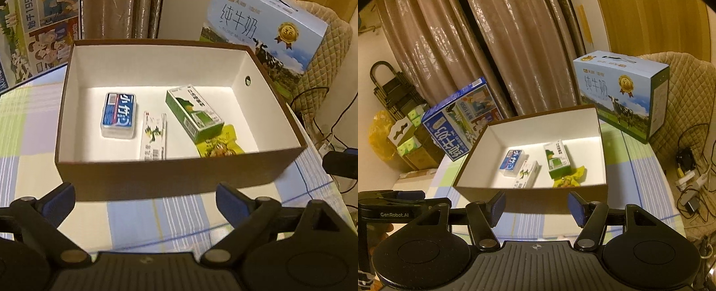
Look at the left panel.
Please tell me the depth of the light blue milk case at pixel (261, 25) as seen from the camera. 474 mm.
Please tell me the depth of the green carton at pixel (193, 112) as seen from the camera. 434 mm.
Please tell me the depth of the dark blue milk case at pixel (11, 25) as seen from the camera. 318 mm.
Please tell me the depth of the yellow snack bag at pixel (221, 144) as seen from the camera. 431 mm.
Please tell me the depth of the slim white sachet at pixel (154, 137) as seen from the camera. 399 mm.
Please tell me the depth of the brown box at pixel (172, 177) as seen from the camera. 312 mm.
